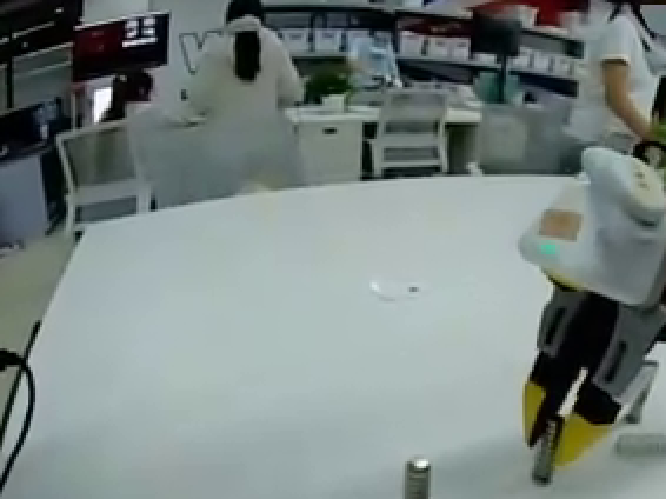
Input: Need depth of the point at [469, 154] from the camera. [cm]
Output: 299.4 centimetres, roughly.
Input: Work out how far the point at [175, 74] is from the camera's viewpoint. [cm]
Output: The depth is 544.1 centimetres.
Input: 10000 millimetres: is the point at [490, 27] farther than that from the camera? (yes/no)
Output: No.
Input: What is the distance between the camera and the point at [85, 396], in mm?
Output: I'd estimate 450 millimetres.
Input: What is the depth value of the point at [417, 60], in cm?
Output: Depth: 556.1 centimetres.
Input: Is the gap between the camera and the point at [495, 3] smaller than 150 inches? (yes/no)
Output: No.
